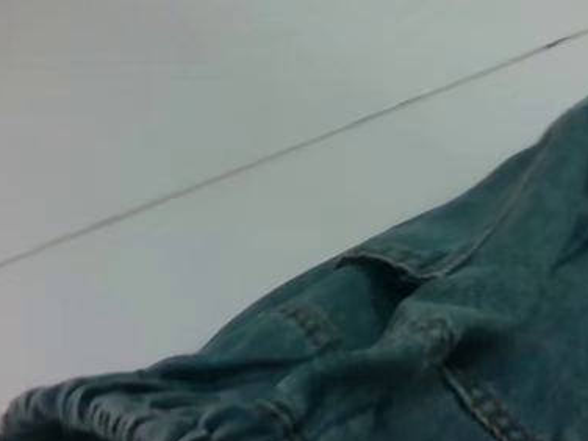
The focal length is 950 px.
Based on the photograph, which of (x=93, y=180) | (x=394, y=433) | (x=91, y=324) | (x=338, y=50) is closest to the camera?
(x=394, y=433)

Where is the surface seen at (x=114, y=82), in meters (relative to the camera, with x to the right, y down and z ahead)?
(-0.106, -0.082, 0.563)

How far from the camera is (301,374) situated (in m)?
0.288

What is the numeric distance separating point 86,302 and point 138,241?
0.146 ft

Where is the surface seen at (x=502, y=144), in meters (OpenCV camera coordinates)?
(0.099, -0.036, 0.458)

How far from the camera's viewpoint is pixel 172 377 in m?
0.286

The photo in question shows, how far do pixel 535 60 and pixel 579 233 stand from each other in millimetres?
203

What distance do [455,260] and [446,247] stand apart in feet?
0.039

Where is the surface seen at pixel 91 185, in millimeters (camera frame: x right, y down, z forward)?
(-97, -17, 452)

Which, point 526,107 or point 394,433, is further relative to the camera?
point 526,107

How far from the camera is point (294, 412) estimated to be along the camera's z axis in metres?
0.275

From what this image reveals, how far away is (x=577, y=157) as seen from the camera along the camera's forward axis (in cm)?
38.8

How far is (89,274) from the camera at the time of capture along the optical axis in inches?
15.15

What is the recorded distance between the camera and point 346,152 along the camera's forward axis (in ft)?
1.518

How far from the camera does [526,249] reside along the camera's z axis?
0.354 metres

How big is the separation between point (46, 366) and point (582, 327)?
7.28 inches

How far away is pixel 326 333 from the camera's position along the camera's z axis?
1.026 ft

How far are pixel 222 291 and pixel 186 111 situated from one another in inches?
6.92

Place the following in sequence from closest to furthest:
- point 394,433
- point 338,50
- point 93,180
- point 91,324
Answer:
1. point 394,433
2. point 91,324
3. point 93,180
4. point 338,50

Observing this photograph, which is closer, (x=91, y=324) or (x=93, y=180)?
(x=91, y=324)

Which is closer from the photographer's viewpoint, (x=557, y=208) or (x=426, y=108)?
(x=557, y=208)

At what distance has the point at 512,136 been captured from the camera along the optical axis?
18.26 inches
